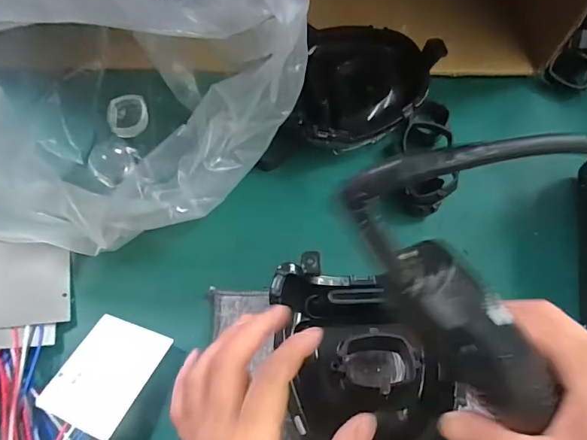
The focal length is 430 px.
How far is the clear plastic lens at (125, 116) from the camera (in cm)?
39.0
